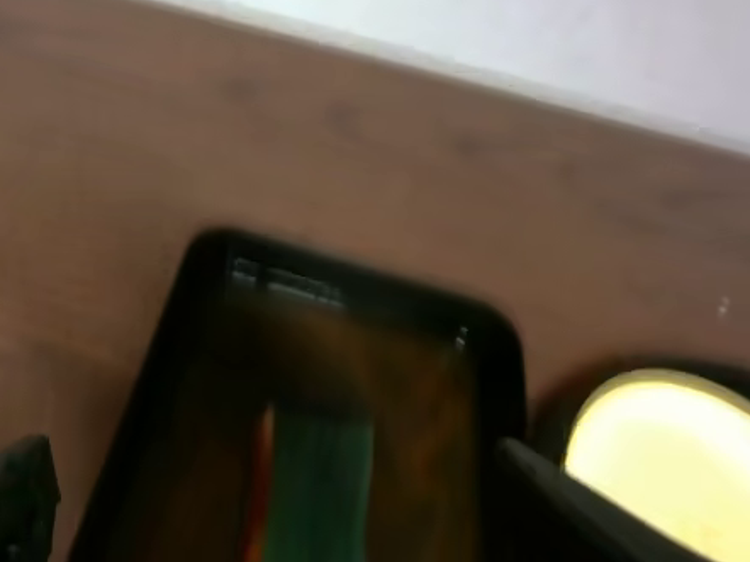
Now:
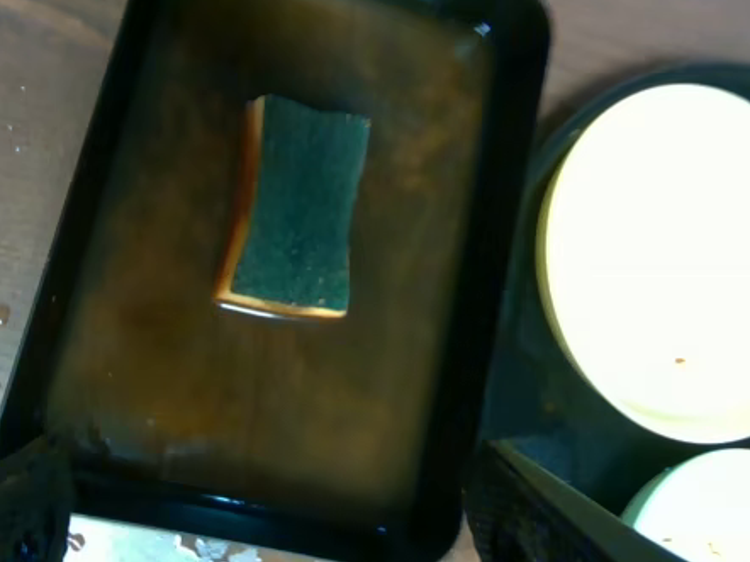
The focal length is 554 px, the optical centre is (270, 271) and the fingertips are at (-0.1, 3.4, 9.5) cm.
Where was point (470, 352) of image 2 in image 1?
out of view
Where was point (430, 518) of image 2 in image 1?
out of view
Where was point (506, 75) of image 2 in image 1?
[487, 378]
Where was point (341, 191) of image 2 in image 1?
[353, 500]
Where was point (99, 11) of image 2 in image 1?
[125, 341]
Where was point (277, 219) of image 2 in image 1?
[291, 533]
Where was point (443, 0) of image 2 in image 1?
[421, 320]
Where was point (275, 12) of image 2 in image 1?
[279, 336]
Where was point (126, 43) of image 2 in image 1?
[150, 368]
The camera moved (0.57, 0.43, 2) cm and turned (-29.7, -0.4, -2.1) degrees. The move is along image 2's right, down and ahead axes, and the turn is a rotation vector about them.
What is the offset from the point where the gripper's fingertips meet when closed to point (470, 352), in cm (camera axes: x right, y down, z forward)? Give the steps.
Match in image 1: out of view, so can't triangulate
Estimated depth ≈ 24.9 cm
Right of the camera = (x - centre x) × depth / focal length = (470 - 270) × 24.9 / 554 = 9.0 cm
Down from the camera = (y - centre y) × depth / focal length = (352 - 271) × 24.9 / 554 = 3.6 cm
From the fingertips = (right, down, depth) - fingertips = (9.0, 3.6, 24.9) - (-0.1, 3.4, 9.5) = (9.1, 0.2, 15.4) cm
Between the fingers? no
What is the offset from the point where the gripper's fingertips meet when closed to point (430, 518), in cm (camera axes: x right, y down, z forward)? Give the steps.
Match in image 1: out of view, so can't triangulate
Estimated depth ≈ 24.2 cm
Right of the camera ≈ 7.1 cm
Down from the camera ≈ 10.9 cm
From the fingertips = (right, down, depth) - fingertips = (7.1, 10.9, 24.2) - (-0.1, 3.4, 9.5) = (7.2, 7.5, 14.7) cm
Between the fingers? no
